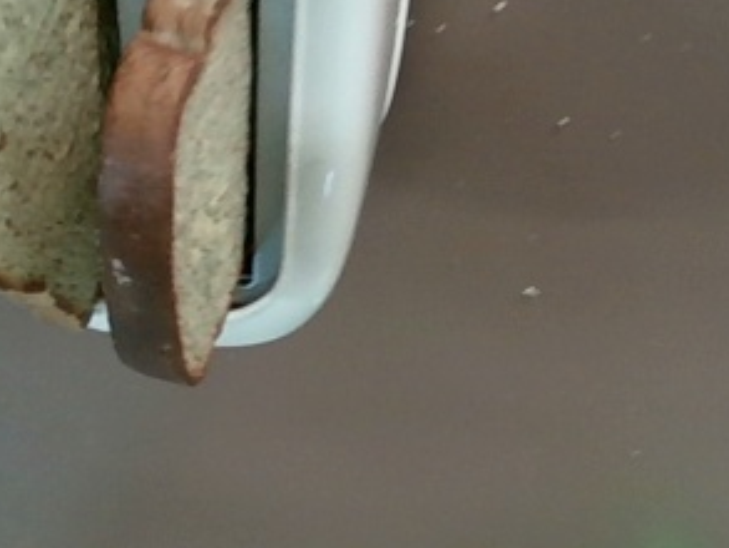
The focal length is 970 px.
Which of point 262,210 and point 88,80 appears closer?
point 88,80

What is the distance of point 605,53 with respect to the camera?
42.9 cm

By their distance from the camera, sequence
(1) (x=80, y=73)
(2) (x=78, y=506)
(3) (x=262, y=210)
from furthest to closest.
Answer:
(2) (x=78, y=506) → (3) (x=262, y=210) → (1) (x=80, y=73)

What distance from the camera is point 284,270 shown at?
0.314 metres

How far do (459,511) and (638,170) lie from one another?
0.267 m

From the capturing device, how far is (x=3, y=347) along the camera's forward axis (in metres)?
0.577

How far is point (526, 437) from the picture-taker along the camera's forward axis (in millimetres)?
576

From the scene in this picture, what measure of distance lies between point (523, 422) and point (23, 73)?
1.306ft

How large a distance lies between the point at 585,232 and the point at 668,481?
191 mm

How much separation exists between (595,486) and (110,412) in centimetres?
30.3

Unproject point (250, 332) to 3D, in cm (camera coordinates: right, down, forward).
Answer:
(-3.9, 2.0, 33.4)

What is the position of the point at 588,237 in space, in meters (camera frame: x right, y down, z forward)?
(0.113, -0.018, 0.488)

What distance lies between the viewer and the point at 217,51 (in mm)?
237

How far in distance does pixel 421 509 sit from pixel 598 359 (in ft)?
0.543

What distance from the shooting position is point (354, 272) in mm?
517

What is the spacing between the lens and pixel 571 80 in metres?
0.439

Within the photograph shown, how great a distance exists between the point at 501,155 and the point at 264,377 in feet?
0.658

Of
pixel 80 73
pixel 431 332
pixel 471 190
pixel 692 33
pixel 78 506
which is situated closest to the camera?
pixel 80 73

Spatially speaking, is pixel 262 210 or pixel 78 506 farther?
pixel 78 506

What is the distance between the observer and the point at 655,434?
0.563 metres

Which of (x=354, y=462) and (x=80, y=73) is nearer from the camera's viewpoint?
(x=80, y=73)

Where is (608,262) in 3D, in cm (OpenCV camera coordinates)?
(12.5, -0.6, 49.6)

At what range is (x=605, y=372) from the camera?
54.0 centimetres
